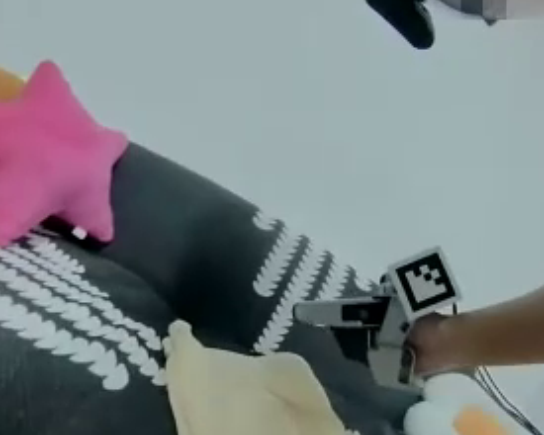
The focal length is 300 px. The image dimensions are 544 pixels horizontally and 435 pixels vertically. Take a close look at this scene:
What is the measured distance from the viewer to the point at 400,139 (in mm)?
803

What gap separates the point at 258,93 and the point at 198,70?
0.515 feet

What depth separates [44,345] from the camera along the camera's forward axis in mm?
188

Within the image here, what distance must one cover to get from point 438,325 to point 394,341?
0.175ft

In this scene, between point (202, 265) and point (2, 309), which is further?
point (202, 265)

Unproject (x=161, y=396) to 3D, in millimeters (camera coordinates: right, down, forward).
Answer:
(-100, 162, 226)

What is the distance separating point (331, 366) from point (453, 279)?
38.0 centimetres

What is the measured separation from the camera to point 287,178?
2.433ft

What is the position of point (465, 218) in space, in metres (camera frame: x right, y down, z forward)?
(0.527, -0.028, 0.807)

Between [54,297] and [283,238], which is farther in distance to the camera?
[283,238]

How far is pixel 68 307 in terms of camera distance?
0.275m

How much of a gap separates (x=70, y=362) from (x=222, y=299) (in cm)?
40.5

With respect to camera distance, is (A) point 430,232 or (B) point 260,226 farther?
(A) point 430,232

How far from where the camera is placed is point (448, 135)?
32.67 inches

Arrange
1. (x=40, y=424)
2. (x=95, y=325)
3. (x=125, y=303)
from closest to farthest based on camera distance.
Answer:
1. (x=40, y=424)
2. (x=95, y=325)
3. (x=125, y=303)

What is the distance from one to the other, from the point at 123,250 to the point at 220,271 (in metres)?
0.209

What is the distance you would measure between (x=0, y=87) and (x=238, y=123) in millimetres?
495

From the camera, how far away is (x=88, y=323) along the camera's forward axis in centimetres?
26.9

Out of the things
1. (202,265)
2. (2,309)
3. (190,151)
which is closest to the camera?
(2,309)

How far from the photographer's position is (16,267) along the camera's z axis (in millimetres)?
291

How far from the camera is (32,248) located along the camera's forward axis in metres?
0.401

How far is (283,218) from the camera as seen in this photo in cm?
72.6

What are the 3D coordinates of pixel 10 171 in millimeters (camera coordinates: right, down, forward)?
(-366, -100, 353)
